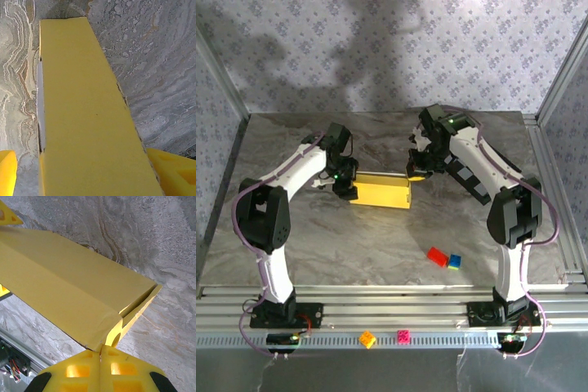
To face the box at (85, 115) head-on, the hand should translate 0.004 m to the right and 0.030 m up.
